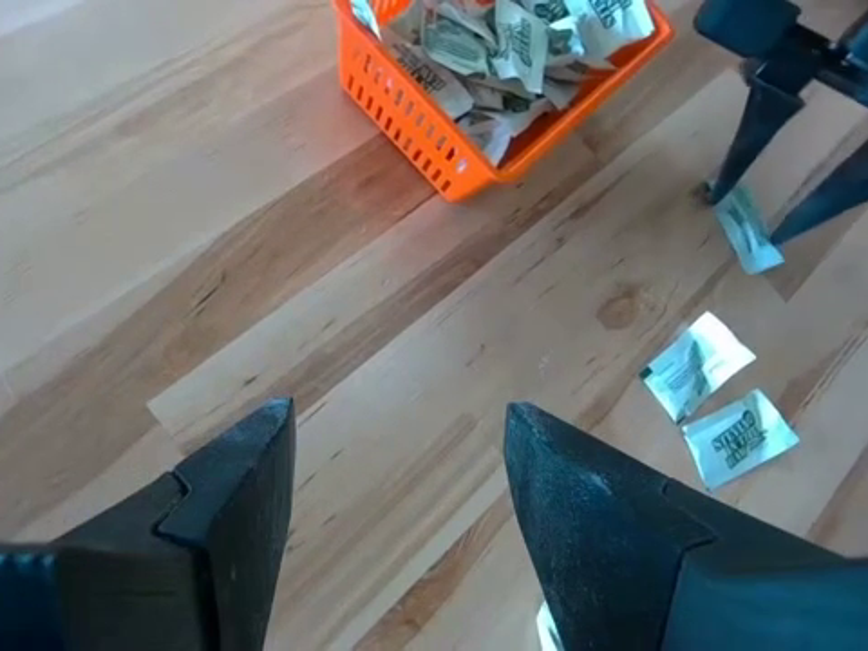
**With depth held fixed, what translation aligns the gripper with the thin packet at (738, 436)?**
Right 19.6 centimeters, down 10.5 centimeters

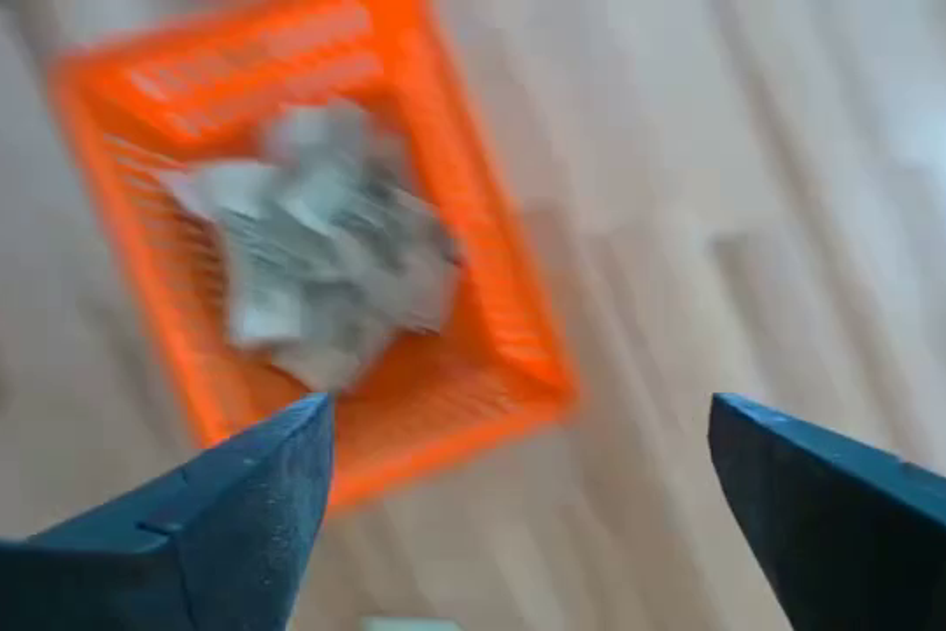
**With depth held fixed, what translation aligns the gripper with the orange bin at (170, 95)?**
Left 11.3 centimeters, up 5.9 centimeters

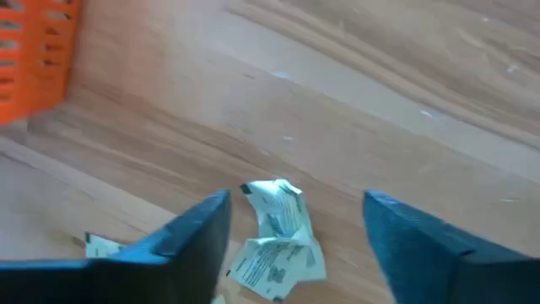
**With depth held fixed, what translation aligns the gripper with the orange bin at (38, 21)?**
Left 10.4 centimeters, up 6.7 centimeters

